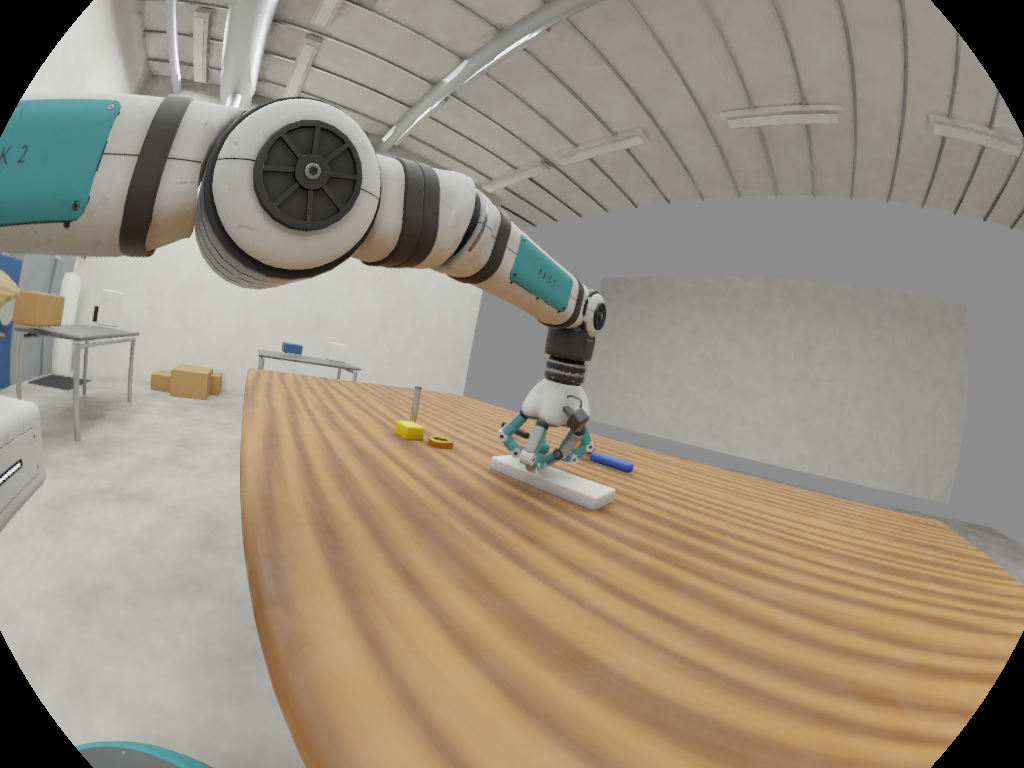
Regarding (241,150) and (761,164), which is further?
(761,164)

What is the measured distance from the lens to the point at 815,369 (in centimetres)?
618.4

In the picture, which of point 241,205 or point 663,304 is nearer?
point 241,205

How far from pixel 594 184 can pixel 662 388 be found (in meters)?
6.10

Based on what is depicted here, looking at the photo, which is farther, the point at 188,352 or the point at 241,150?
the point at 188,352

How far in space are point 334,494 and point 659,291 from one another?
10901 mm

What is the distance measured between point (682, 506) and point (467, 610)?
0.43m

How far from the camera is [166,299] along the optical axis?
304.7 centimetres

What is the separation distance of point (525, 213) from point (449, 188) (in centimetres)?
836.1

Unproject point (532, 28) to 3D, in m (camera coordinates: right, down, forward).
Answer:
(0.211, -3.662, 2.155)

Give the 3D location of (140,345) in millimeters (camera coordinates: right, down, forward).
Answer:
(-5398, -559, 2828)

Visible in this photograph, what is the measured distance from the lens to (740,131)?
304.0cm

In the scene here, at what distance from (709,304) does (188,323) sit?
1165.1 cm

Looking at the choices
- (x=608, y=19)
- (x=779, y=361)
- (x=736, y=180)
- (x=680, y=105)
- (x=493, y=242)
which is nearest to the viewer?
(x=493, y=242)

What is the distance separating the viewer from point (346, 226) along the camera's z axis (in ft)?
0.47

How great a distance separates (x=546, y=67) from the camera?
295.6 cm

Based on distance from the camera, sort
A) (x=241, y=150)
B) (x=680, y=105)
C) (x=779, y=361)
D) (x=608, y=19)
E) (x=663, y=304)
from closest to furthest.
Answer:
(x=241, y=150), (x=608, y=19), (x=680, y=105), (x=779, y=361), (x=663, y=304)

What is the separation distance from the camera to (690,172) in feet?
14.50

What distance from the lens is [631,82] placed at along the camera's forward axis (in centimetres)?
291.5

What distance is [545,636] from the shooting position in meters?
0.18

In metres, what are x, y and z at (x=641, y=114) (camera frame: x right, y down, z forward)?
(1.790, -3.725, 3.466)

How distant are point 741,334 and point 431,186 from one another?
988.2cm

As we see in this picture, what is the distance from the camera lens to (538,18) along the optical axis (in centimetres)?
201.2
